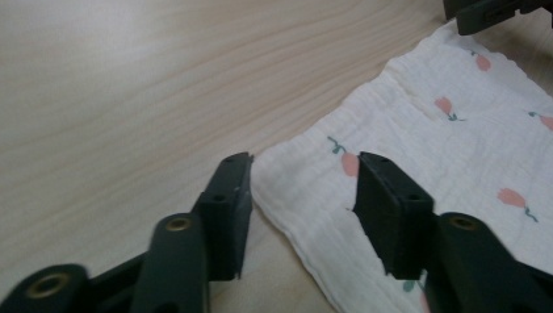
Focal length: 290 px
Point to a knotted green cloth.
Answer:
Not visible.
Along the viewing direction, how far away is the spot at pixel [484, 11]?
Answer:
About 25 centimetres.
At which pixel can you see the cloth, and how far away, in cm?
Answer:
[419, 150], 18 centimetres
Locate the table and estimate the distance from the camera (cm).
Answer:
[142, 83], 16 centimetres
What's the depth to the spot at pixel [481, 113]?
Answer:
About 22 centimetres.
